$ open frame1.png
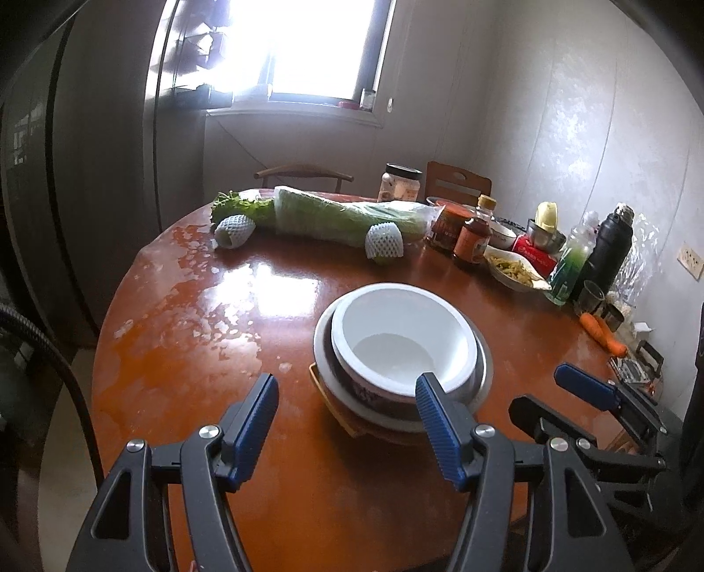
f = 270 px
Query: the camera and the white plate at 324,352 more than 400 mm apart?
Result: nope
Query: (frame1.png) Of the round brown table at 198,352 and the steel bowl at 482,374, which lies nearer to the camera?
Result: the steel bowl
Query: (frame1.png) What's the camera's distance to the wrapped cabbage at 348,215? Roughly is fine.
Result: ~432 mm
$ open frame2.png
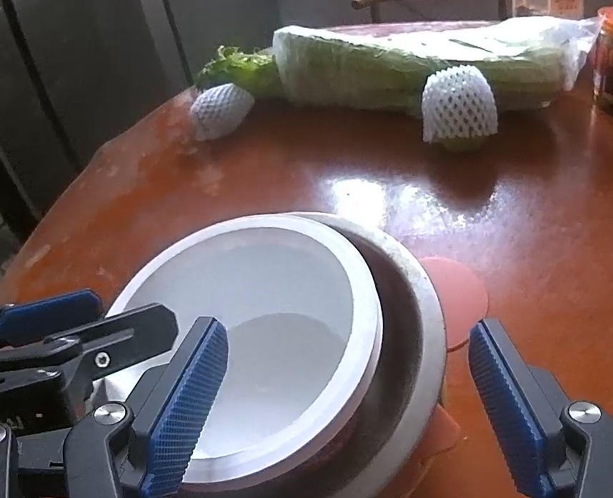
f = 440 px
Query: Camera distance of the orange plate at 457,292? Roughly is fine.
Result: ~176 mm
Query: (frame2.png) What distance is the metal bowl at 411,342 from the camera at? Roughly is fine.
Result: ~141 mm
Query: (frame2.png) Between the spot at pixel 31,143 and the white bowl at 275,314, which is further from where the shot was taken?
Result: the spot at pixel 31,143
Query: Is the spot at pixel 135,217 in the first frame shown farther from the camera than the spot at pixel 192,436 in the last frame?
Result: yep
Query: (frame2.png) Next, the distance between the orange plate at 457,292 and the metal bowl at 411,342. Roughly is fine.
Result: ~47 mm
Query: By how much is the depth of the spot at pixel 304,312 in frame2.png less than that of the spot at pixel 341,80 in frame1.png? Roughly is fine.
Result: 889 mm
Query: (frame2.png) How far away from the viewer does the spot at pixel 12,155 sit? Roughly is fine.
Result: ~1302 mm
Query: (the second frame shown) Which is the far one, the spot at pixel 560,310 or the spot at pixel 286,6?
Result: the spot at pixel 286,6
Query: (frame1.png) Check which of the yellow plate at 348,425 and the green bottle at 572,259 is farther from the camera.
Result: the green bottle
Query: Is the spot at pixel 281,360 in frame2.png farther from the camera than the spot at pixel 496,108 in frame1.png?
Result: nope
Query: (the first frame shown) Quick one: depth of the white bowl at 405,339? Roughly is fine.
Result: ~233 mm
